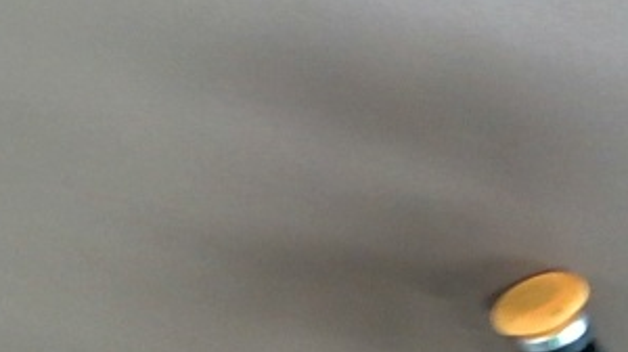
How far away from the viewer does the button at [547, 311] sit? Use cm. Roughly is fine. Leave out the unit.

32

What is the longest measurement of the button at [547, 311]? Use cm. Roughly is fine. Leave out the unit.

4

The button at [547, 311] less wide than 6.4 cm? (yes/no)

yes

